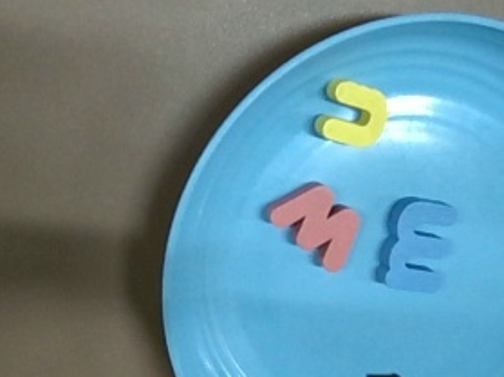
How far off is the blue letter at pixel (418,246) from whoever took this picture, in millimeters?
Estimated at 274 millimeters.

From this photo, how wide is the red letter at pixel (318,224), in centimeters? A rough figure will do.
The red letter at pixel (318,224): about 2 centimeters.

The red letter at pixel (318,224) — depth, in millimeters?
The depth is 265 millimeters.

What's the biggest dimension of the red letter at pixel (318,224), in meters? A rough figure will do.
Looks like 0.03 meters.

